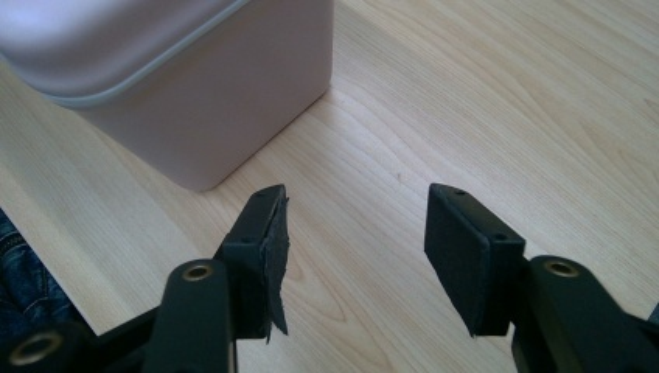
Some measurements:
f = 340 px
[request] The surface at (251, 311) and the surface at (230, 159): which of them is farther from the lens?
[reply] surface at (230, 159)
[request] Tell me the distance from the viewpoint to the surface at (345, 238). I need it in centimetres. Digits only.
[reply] 23.8
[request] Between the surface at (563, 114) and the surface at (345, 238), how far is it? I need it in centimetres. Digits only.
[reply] 20.1
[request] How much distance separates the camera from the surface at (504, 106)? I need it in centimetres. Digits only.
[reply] 27.1
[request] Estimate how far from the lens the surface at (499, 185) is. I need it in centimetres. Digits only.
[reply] 24.9
